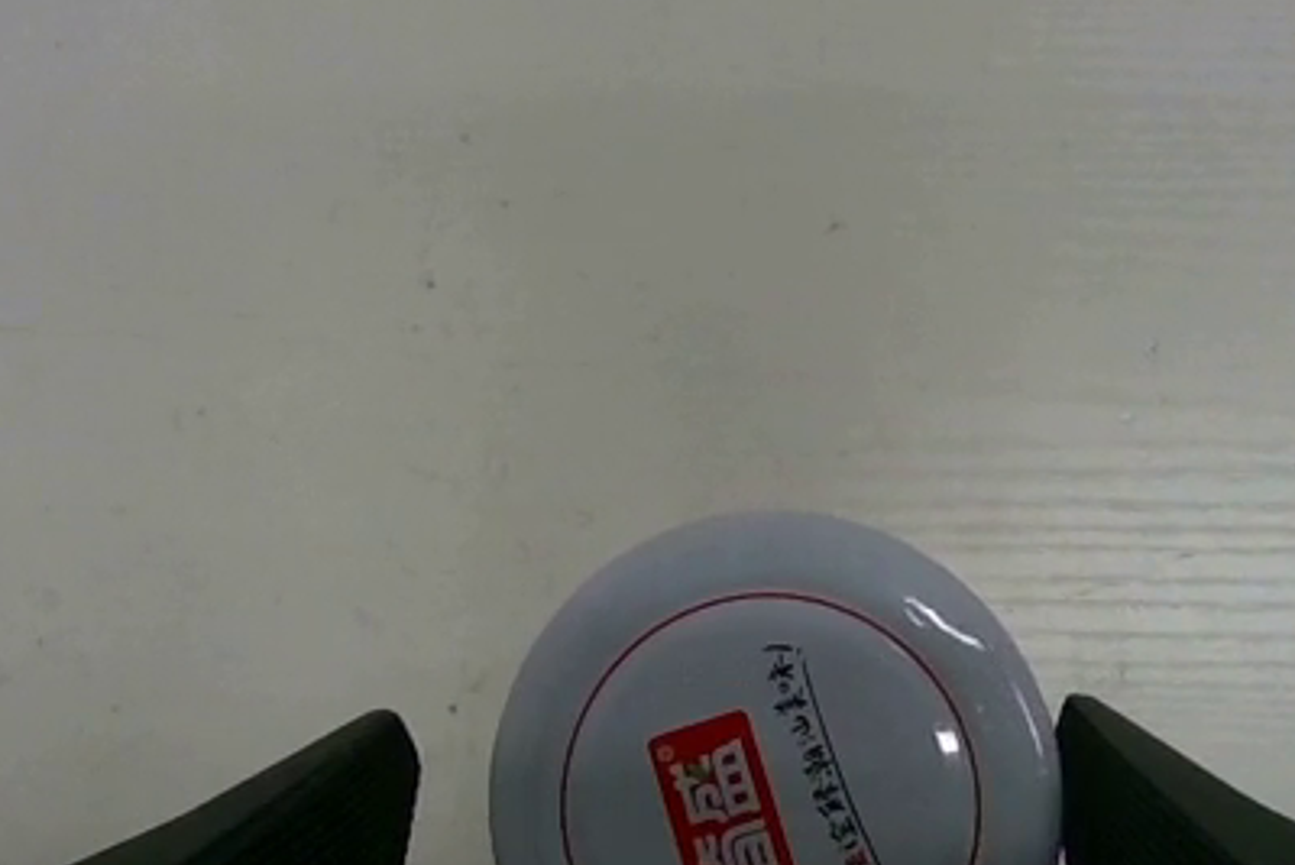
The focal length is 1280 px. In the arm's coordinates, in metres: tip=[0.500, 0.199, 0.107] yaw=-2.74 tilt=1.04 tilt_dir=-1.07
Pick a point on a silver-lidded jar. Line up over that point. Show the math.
Silver-lidded jar: pixel (775, 850)
Where the gripper would land: (730, 733)
Offset right in the picture ≈ 0.008 m
Offset up in the picture ≈ -0.013 m
Picture right, in the arm's axes = (cos(yaw), sin(yaw)) = (cos(-2.74), sin(-2.74)) = (-0.920, -0.391)
Picture up, in the arm's axes = (-sin(yaw), cos(yaw)) = (0.391, -0.920)
Move = offset right × picture right + offset up × picture up = 0.008 × (-0.920, -0.391) + (-0.013) × (0.391, -0.920) = (-0.012, 0.009) m
New position = tip + move = (0.500, 0.199) + (-0.012, 0.009) = (0.488, 0.208) m
Distance to move = √((-0.012)² + 0.009²) = 0.015 m
Lined up to begin with (within 0.02 m)? 0.015 < 0.02, so yes
